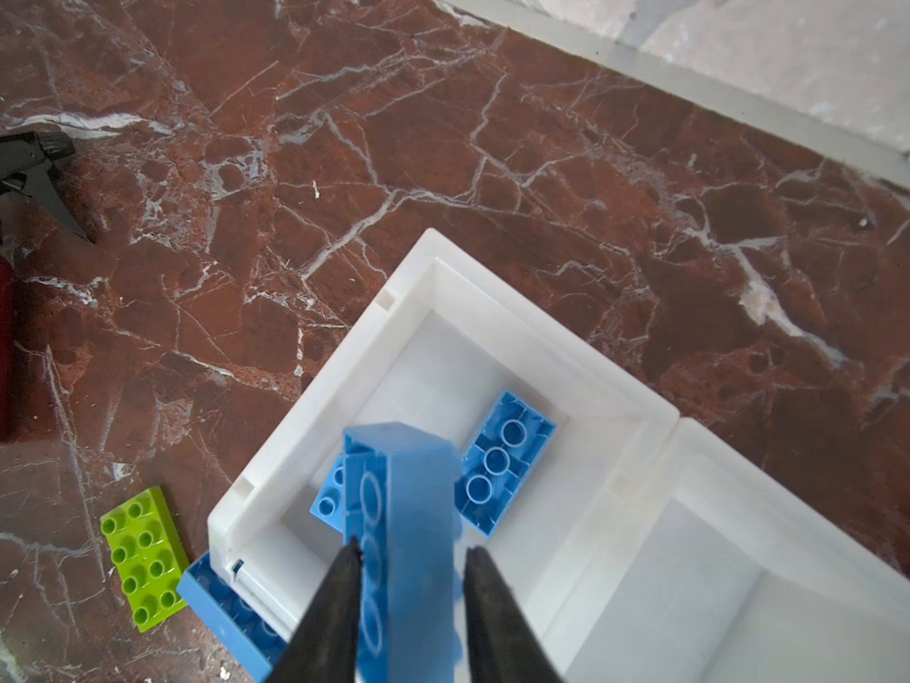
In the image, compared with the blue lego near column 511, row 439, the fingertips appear lower.
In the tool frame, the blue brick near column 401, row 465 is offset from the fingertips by 0.0 centimetres to the left, 2.7 centimetres up and 0.3 centimetres forward.
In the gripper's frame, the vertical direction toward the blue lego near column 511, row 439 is down.
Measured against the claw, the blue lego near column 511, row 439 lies right.
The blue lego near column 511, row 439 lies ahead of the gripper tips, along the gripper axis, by 9.5 centimetres.
